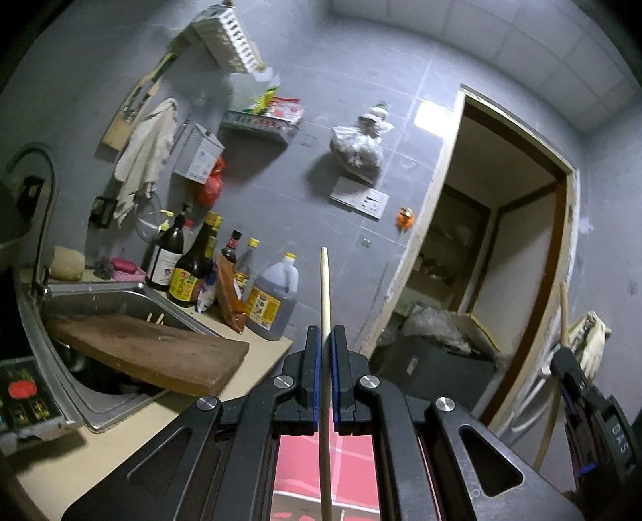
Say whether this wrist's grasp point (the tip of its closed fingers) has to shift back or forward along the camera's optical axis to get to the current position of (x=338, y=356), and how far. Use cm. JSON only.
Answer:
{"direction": "back", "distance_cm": 3.9}

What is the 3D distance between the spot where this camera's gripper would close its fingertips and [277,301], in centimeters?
55.6

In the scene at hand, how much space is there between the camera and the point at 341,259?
0.757 m

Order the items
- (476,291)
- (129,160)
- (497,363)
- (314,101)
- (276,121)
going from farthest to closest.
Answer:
(476,291) > (497,363) > (314,101) > (276,121) > (129,160)

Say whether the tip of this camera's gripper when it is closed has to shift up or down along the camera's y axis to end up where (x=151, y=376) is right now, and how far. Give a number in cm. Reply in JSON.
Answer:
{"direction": "down", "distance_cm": 9.9}

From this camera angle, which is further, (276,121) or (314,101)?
(314,101)

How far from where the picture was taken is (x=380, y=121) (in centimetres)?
67.2

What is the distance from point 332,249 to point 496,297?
4.520 ft

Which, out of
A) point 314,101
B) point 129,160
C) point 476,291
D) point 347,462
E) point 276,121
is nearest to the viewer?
point 347,462

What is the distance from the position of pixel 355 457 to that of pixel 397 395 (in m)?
0.343

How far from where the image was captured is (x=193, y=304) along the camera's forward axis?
630 mm

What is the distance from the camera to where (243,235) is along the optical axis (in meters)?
0.790

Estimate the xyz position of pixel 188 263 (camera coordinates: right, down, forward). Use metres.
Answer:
(-0.355, -0.018, 0.588)

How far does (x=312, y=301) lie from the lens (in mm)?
763

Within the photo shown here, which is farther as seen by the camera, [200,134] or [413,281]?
[413,281]

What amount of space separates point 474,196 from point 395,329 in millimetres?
1404

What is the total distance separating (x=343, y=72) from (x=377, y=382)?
1101 millimetres

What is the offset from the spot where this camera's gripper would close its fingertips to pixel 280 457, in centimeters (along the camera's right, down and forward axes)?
(-5.4, 21.1, 12.1)

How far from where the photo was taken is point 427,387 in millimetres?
1053

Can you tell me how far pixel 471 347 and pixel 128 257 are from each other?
1.606m

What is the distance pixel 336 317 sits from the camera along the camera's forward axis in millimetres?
757

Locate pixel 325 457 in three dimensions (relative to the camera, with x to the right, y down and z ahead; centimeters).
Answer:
(0.2, 8.8, 9.1)

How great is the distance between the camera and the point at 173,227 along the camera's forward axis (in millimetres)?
611

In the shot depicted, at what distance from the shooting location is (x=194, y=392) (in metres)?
0.241

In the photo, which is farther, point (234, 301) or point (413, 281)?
point (413, 281)

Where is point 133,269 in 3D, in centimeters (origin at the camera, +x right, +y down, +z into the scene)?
(-54.2, -0.2, 55.5)

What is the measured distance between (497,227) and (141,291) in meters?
2.352
